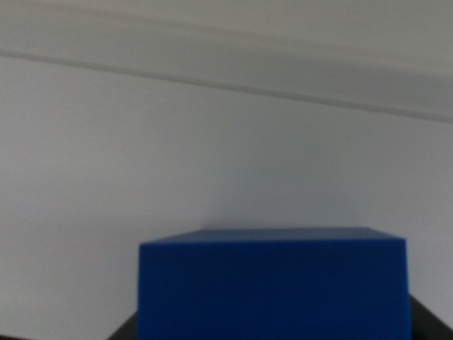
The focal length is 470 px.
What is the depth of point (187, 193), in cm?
15.5
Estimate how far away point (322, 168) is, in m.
0.15
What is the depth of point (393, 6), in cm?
15.4
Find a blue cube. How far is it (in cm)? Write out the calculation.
Position in the image: (274, 284)
Edges: (138, 283), (407, 283)
Size in pixels = 407 - 138 = 269 px
True size ≈ 5.1 cm
Depth = focal length × true size / size in pixels = 470 × 5.1 / 269 = 8.9 cm
